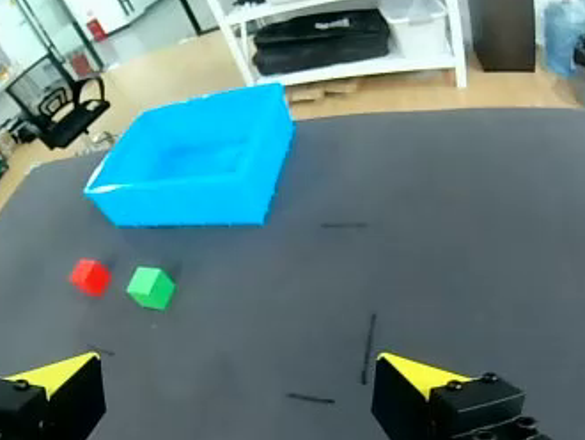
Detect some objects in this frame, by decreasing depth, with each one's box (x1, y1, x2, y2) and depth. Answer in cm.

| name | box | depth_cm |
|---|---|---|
| black office chair | [32, 75, 110, 149] | 234.2 |
| black bag | [254, 9, 390, 75] | 168.7 |
| white metal shelf | [257, 53, 457, 85] | 157.7 |
| blue plastic bin | [85, 83, 294, 227] | 49.1 |
| red cube | [69, 259, 112, 296] | 40.0 |
| green cube | [126, 266, 176, 310] | 34.7 |

